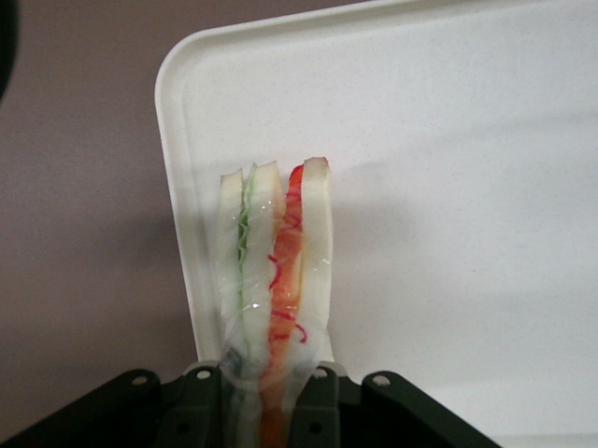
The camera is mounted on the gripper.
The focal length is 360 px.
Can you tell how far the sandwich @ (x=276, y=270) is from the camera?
14.4 cm
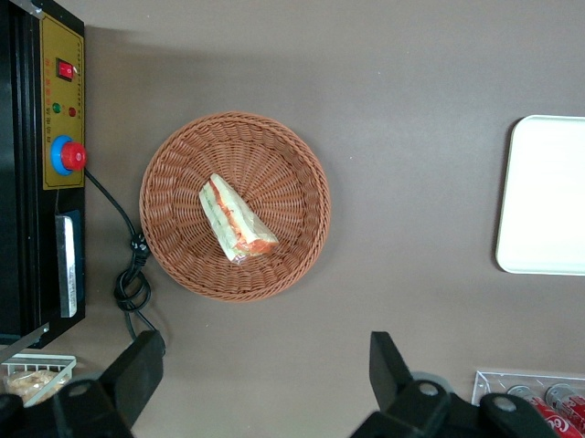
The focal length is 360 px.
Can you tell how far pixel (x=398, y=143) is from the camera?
58.3 cm
